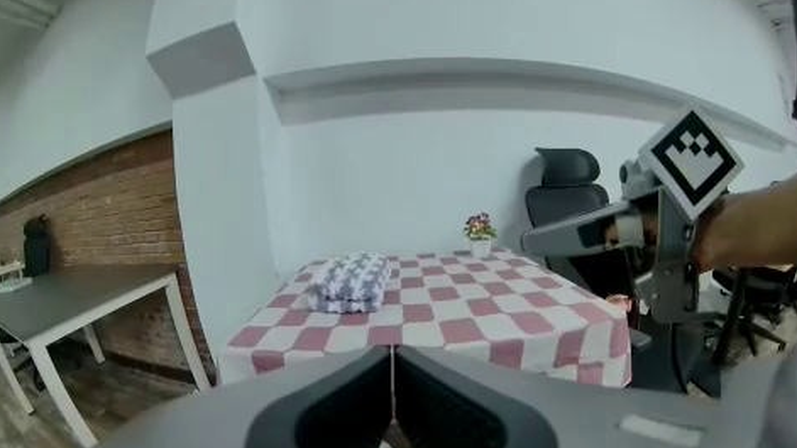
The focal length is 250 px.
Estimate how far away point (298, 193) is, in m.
1.02
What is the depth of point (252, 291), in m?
0.88
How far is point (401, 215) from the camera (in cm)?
103.0
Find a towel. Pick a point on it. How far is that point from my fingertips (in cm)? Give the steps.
Where the fingertips would meet: at (407, 335), depth ≈ 11.0 cm
Towel: at (349, 283), depth ≈ 56.0 cm
Forward = object depth − fingertip depth = 56.0 − 11.0 = 45.0 cm
Right of the fingertips ≈ -9.8 cm
Down from the fingertips ≈ 9.2 cm
Distance = √(forward² + right² + down²) = √(45.0² + (-9.8)² + 9.2²) = 47.0 cm
